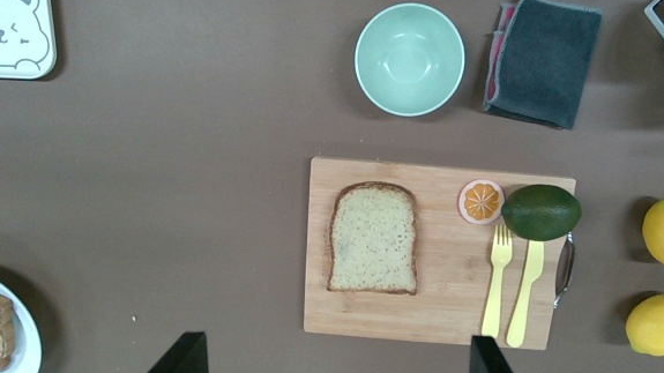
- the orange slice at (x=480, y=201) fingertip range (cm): 42.2
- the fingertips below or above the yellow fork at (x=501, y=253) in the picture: below
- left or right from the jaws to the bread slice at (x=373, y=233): right
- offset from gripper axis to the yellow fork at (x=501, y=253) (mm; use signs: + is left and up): [-178, -76]
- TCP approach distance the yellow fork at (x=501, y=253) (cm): 39.4
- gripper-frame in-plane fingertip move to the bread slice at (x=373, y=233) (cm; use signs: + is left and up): [-1.6, -5.3]
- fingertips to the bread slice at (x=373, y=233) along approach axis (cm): 40.7
